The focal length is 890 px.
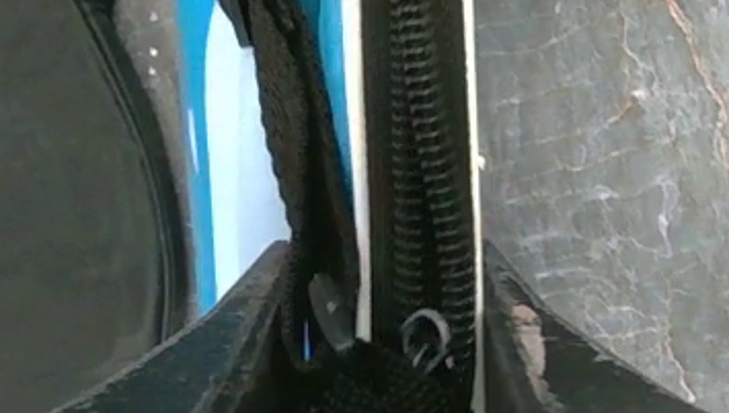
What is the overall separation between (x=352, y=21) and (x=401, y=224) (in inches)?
1.17

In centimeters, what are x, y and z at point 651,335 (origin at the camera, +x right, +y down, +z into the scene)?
(9.8, 4.4, 30.2)

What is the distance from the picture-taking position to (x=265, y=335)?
4.14 inches

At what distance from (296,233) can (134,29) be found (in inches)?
9.17

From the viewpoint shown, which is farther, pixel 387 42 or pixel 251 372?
pixel 387 42

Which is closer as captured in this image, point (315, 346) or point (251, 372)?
point (251, 372)

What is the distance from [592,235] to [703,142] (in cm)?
4.8

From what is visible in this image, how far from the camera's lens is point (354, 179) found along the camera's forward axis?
12.5cm

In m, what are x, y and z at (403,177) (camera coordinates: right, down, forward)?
(0.006, -0.004, 0.124)

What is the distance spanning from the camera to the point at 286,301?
0.12 metres

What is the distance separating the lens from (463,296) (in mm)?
124

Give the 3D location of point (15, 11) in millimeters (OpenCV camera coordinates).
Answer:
(-130, -73, 330)

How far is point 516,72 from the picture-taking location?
0.30 metres

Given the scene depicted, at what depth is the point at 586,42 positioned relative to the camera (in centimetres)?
28.9

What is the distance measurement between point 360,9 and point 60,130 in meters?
0.24

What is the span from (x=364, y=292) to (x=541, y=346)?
1.29 inches

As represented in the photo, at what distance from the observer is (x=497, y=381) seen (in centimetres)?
10.3

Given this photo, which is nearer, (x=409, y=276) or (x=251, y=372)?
(x=251, y=372)

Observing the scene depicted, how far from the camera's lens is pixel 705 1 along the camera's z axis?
0.901 ft

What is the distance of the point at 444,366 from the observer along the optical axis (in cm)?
12.4

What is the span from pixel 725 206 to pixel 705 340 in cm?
4.6
